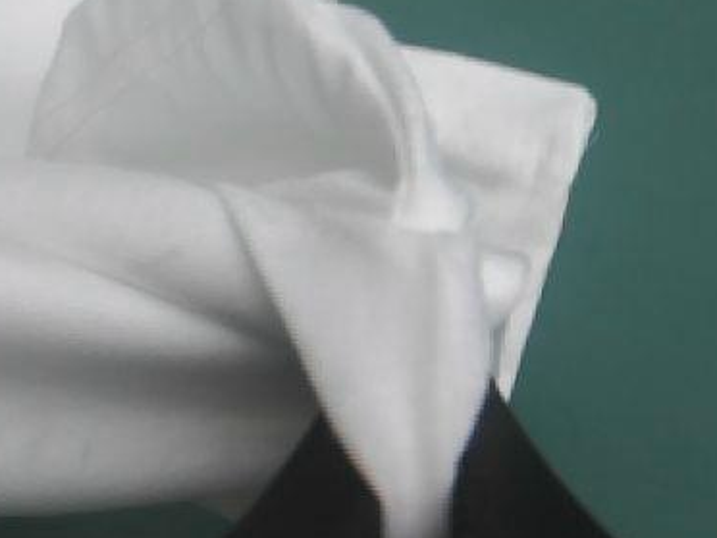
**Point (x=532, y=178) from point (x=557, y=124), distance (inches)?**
Close to 0.6 inches.

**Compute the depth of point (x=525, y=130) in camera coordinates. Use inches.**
About 9.3 inches.

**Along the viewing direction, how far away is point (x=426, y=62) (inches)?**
I'd say 9.4 inches.

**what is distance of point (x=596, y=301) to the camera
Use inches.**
Around 9.6 inches.

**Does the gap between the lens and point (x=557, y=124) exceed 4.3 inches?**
Yes

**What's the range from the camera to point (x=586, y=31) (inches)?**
Its depth is about 9.7 inches.

